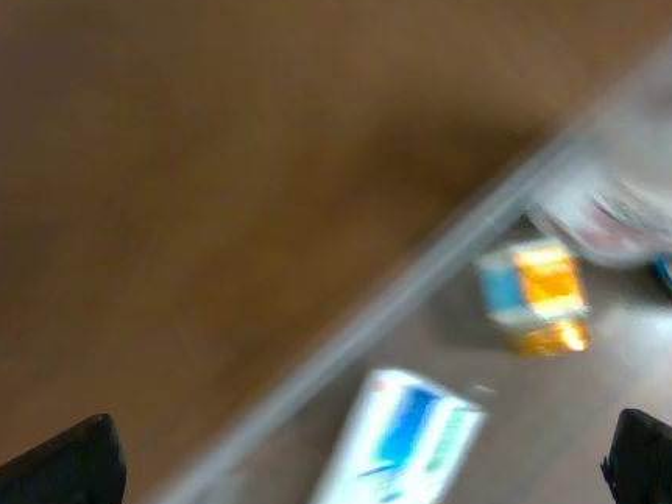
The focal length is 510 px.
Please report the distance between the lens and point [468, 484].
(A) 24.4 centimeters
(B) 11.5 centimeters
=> A
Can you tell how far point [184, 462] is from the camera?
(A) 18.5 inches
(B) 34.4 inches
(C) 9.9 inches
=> C
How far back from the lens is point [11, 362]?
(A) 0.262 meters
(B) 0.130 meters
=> A
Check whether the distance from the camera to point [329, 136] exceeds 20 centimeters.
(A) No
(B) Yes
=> B
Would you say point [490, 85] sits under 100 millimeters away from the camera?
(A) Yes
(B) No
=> B
